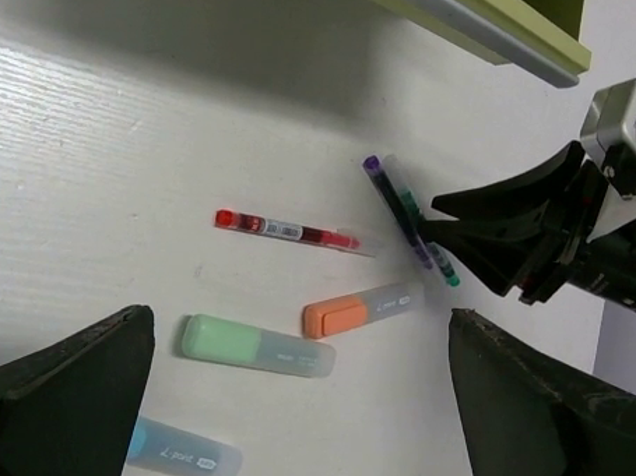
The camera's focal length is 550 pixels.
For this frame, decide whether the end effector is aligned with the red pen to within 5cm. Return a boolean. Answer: false
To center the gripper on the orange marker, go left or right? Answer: right
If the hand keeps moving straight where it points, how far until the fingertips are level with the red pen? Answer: approximately 13.9cm
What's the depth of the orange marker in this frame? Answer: approximately 36.4cm
